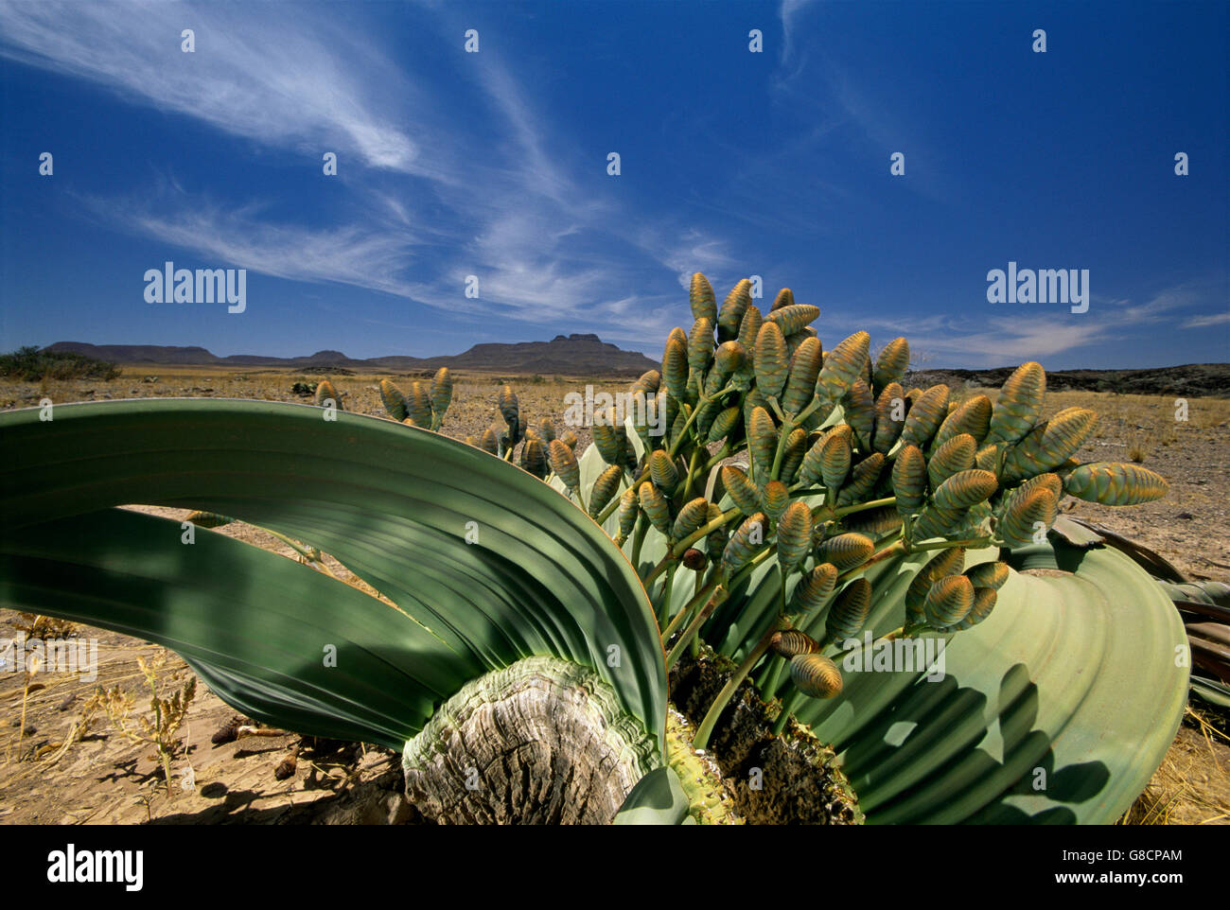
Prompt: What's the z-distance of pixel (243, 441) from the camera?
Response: 0.383 meters

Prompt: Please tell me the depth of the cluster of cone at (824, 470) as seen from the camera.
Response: 0.457 meters

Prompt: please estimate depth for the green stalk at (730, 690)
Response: 0.505 meters

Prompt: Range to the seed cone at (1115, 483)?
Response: 0.396 meters

